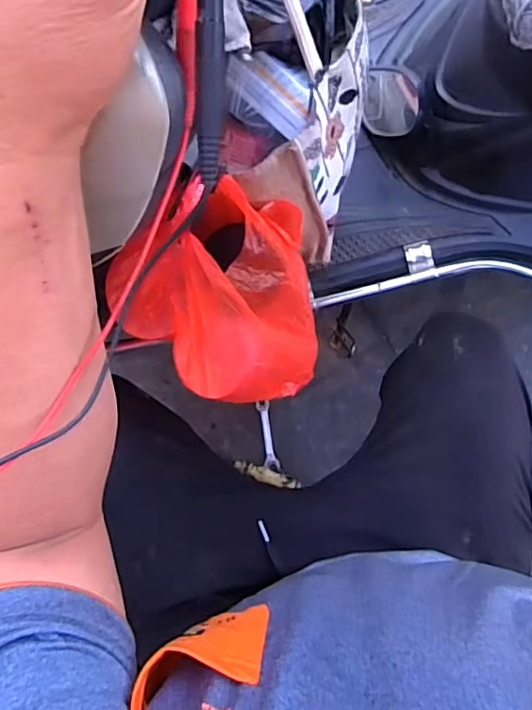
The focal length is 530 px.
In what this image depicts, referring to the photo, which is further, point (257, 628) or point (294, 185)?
point (294, 185)

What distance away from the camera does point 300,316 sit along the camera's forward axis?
572 millimetres

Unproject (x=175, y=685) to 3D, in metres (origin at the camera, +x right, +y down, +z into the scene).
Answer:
(-0.051, 0.188, 0.302)

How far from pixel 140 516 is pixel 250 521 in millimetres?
128

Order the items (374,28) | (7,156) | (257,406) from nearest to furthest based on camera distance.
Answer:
(7,156)
(374,28)
(257,406)

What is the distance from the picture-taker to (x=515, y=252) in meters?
0.747

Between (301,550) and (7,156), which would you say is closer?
(7,156)

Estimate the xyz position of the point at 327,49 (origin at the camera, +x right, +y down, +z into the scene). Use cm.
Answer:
(5.5, -27.1, 47.1)

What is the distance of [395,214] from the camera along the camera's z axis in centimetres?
78.0

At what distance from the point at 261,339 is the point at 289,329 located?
89 mm

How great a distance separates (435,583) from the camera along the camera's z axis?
41.3 centimetres

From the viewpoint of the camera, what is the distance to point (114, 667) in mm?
282

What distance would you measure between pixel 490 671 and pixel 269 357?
0.967 feet

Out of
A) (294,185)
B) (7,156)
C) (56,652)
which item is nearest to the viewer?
(7,156)

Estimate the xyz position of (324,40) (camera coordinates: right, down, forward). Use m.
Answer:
(0.052, -0.276, 0.466)

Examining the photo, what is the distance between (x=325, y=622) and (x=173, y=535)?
0.990 feet

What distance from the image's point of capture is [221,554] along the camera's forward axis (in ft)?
1.976

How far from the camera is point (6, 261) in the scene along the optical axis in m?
0.194

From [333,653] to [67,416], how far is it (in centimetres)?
20.4

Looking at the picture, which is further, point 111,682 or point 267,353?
point 267,353

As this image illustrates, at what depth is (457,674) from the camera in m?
0.282

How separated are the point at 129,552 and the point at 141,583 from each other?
0.036 m

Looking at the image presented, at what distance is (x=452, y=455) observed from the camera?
618 mm
